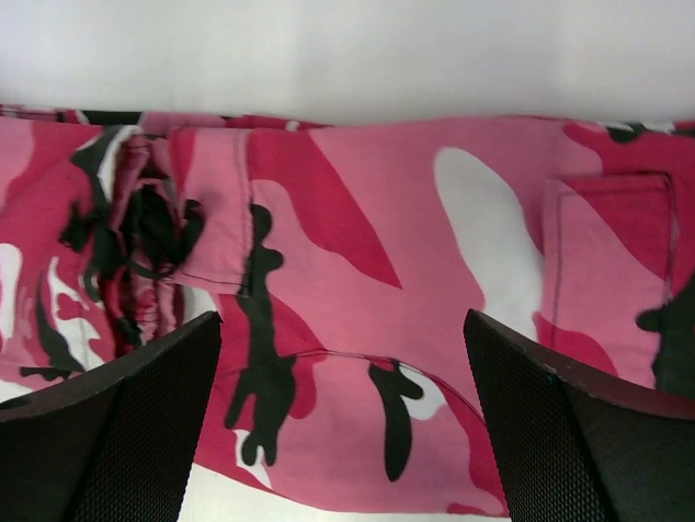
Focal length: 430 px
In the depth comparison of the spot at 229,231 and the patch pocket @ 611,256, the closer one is the patch pocket @ 611,256.
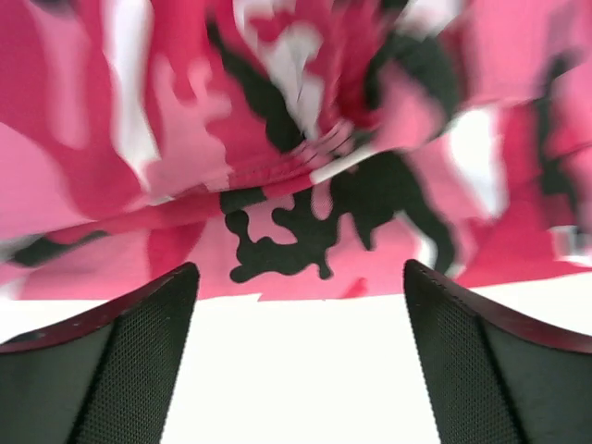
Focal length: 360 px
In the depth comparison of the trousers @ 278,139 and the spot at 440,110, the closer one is the spot at 440,110.
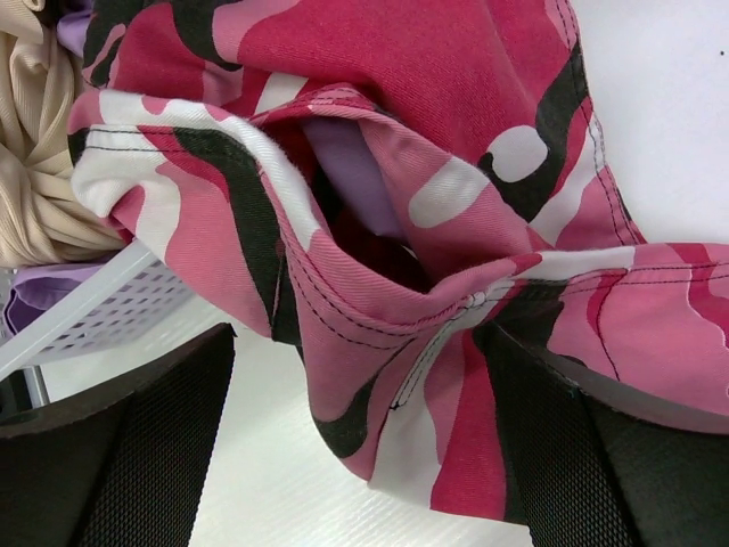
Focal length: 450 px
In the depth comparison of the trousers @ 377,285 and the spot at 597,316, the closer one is the trousers @ 377,285.
